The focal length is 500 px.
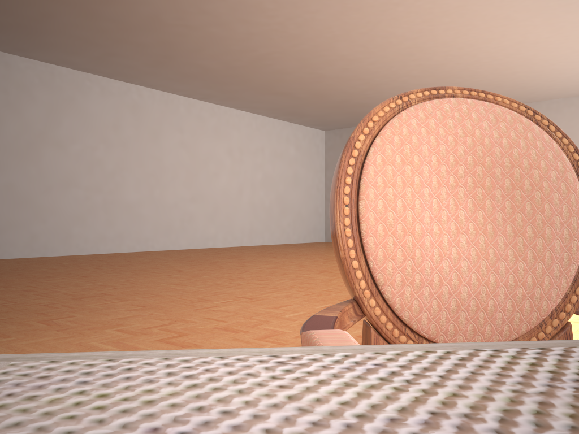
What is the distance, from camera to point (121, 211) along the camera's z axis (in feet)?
38.3

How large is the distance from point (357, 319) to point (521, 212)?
0.89 feet

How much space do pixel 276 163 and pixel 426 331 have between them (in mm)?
15482

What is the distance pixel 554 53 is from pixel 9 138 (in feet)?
35.3

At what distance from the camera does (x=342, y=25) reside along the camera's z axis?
8.36 meters

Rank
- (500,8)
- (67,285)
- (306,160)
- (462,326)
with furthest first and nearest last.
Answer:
(306,160), (500,8), (67,285), (462,326)

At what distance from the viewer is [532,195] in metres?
0.69

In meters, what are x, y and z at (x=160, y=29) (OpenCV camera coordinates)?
(-2.19, -3.30, 8.54)

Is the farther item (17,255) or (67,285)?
(17,255)

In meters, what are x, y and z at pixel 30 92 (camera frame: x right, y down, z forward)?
(-5.21, -2.62, 10.08)

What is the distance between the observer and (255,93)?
1279 centimetres

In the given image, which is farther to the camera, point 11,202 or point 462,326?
point 11,202

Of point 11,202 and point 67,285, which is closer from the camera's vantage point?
point 67,285

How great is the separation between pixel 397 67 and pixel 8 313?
9.00 m

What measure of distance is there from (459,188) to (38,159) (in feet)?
36.1

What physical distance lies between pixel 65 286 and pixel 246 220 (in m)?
9.48

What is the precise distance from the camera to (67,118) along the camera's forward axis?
1068cm

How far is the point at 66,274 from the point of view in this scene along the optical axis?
22.4ft

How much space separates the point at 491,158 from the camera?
70 centimetres

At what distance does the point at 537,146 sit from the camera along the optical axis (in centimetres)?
71

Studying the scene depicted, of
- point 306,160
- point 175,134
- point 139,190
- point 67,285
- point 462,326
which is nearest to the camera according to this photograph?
point 462,326

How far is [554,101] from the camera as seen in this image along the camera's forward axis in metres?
13.4

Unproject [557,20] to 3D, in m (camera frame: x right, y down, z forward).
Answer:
(4.35, -3.29, 8.15)
